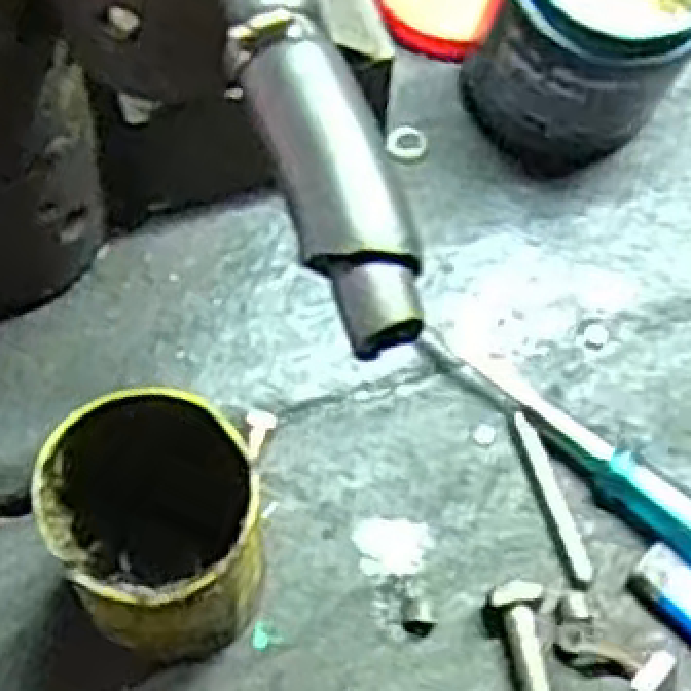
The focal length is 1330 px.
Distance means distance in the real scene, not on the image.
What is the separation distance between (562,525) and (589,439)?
0.04 m

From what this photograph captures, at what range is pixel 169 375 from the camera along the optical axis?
57.4cm

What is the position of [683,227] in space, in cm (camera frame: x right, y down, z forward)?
(15.4, -5.4, 62.5)

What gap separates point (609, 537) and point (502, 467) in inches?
1.99

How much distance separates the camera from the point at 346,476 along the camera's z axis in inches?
21.99

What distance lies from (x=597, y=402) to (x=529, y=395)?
35 mm

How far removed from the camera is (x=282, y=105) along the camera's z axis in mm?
351

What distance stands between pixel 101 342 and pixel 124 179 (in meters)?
0.07

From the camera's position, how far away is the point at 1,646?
525 millimetres

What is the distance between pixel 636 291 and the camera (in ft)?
1.99

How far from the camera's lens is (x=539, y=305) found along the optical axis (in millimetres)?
599

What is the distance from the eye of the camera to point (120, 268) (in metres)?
0.59

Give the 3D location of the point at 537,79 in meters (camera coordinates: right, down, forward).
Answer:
(0.084, -0.117, 0.592)

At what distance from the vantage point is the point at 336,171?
347 mm

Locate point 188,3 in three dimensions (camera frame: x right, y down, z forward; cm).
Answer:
(-5.2, -11.3, 43.5)

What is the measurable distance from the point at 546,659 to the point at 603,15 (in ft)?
0.86

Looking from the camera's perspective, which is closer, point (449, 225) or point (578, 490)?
point (578, 490)

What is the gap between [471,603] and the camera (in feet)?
1.78

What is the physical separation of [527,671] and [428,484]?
0.276 feet
